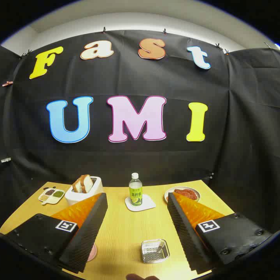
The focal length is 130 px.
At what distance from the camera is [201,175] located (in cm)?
88.4

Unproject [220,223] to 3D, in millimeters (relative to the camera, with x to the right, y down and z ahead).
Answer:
(59, 69, 59)

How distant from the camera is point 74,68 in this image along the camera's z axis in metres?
0.657

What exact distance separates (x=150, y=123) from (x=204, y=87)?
1.703 feet

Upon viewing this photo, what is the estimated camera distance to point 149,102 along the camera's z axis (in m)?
0.745

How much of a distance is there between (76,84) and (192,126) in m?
0.829

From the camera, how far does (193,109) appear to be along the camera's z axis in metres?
0.783

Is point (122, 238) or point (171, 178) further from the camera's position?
point (171, 178)

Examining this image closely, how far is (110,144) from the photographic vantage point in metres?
0.775

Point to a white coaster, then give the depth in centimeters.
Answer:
[148,203], 57.3 centimeters

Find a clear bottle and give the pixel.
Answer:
[135, 189]

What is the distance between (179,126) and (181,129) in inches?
1.14

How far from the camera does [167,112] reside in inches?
30.33

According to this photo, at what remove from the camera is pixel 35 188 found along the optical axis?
2.497ft

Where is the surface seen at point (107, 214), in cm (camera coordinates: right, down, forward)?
(-15.9, 40.6, 50.0)

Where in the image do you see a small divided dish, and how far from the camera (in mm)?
[51, 194], 587 mm

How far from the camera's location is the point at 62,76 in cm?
65.6

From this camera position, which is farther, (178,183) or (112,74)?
(178,183)

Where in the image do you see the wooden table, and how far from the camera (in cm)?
(122, 234), 36.8 cm

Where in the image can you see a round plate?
(182, 193)

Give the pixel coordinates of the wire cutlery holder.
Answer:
(154, 250)

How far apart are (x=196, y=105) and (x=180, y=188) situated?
0.623 m
